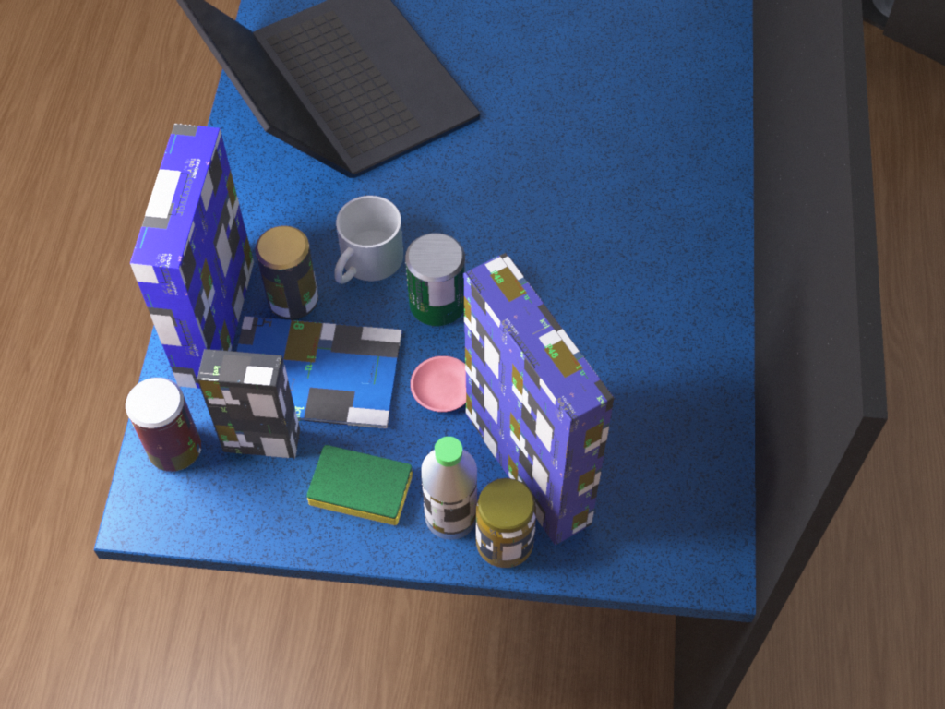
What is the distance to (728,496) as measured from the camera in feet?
5.237

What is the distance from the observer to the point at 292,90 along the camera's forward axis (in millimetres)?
1907

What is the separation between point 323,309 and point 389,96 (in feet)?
1.188

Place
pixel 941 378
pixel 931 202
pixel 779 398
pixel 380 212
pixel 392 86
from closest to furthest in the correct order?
pixel 779 398 → pixel 380 212 → pixel 392 86 → pixel 941 378 → pixel 931 202

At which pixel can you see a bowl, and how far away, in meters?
(439,383), 1.673 meters

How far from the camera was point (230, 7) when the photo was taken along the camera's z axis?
3.089 metres

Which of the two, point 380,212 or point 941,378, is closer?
point 380,212

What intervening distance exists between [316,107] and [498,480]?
2.260 ft

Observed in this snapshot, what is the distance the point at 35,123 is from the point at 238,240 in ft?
4.733

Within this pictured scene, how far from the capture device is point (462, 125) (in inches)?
74.21

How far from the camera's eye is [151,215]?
147.7 cm

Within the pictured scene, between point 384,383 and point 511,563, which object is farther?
point 384,383

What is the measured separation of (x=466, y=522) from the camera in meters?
1.540

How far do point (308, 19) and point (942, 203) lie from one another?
4.855ft

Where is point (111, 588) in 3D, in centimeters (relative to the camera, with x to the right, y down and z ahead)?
(-64.0, 41.4, 236.0)

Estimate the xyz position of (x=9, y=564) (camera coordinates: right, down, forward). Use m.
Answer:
(-0.828, 0.375, 2.385)

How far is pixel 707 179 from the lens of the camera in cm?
184.3

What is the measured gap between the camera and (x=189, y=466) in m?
1.619

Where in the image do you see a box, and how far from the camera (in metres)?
[193, 251], 1.488 metres
